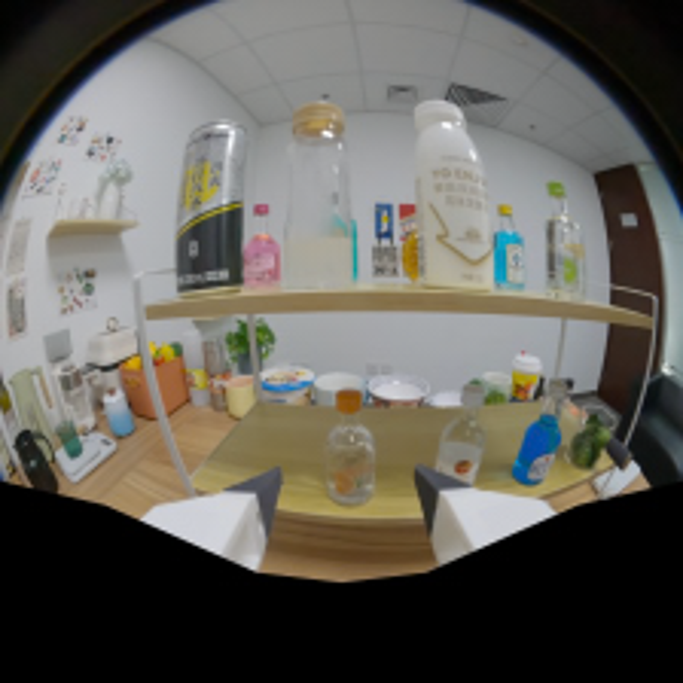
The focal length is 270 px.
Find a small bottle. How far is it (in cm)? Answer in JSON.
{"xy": [349, 452], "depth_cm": 17.9}
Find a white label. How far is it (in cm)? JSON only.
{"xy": [461, 461], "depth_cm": 17.3}
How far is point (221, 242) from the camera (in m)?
0.161
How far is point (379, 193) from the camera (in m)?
1.764
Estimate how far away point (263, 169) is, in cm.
180.3
